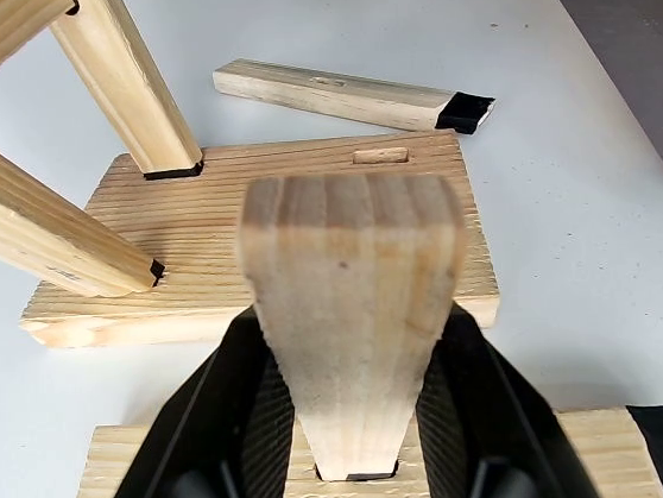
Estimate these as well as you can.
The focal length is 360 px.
the depth at the tilted crossbar @ column 349, row 310? Use m. Answer: Its depth is about 0.057 metres.
Who is nearer to the camera, the surface at column 332, row 348 or the surface at column 77, row 276? Answer: That's the surface at column 332, row 348.
Of the two, the surface at column 273, row 379 and the surface at column 83, row 275, which one is farther back? Answer: My answer is the surface at column 83, row 275.
Distance to the surface at column 466, row 188 exceeds distance to the surface at column 534, row 361 by how much? Use m. Answer: 0.043 metres.
Need depth of the surface at column 619, row 391 from the camera. Use m. Answer: The surface at column 619, row 391 sits about 0.145 metres away.
dist the tilted crossbar @ column 349, row 310 to the surface at column 332, row 348? Use m. Answer: 0.010 metres
What's the distance between the surface at column 466, row 188 and the surface at column 273, row 379? Use m. Answer: 0.169 metres
